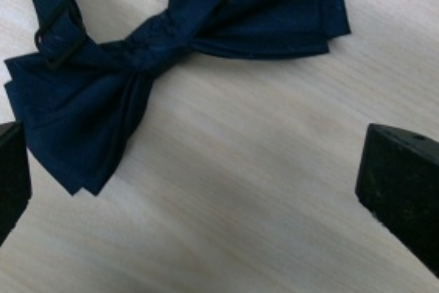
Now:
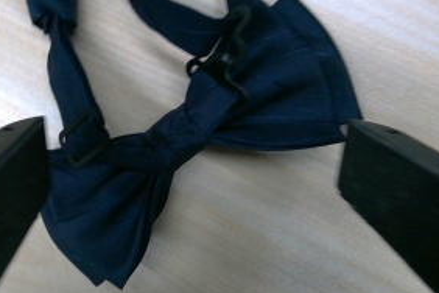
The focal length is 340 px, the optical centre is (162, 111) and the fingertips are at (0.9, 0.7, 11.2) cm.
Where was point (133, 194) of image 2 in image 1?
[109, 99]
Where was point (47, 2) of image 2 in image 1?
out of view
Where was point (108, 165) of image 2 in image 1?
[85, 69]
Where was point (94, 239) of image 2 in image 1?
[68, 145]
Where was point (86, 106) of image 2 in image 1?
[62, 0]
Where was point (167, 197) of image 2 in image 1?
[145, 107]
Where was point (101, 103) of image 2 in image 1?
[82, 8]
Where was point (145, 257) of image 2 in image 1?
[120, 169]
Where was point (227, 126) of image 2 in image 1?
[210, 34]
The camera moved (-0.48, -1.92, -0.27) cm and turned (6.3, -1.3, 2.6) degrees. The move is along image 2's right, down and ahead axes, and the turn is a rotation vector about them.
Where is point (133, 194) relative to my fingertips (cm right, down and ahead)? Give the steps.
In image 1: (109, 99)
Lens distortion: small
Without the rotation = (109, 99) rotated by (-6.3, 1.3, -2.6) degrees = (117, 139)
Disparity in y = 139 - 194 = -55 px
Pixels from centre = 139 - 111 = 28 px
Depth = (focal length * move down - pixels from centre * move ahead) / disparity = (340 * (-1.92) - 28 * (-0.27)) / (-55) = (-652.8 - (-7.56)) / (-55) = -645.24 / (-55) = 11.7 cm
Right of the camera = (x - centre x) * depth / focal length = (133 - 162) * 11.7 / 340 = -1.0 cm
Down from the camera = (y - centre y) * depth / focal length = (194 - 111) * 11.7 / 340 = 2.9 cm
Offset = (right, down, depth) - fingertips = (-1.0, 2.9, 11.7) - (0.9, 0.7, 11.2) = (-1.9, 2.2, 0.5) cm
Would the fingertips close on that exact spot? no
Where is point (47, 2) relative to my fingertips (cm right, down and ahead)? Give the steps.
In image 1: out of view, so can't triangulate
Depth ~ 12.8 cm
Right of the camera = (x - centre x) * depth / focal length = (47 - 162) * 12.8 / 340 = -4.3 cm
Down from the camera = (y - centre y) * depth / focal length = (2 - 111) * 12.8 / 340 = -4.1 cm
Offset = (right, down, depth) - fingertips = (-4.3, -4.1, 12.8) - (0.9, 0.7, 11.2) = (-5.2, -4.8, 1.6) cm
Would the fingertips close on that exact spot? no
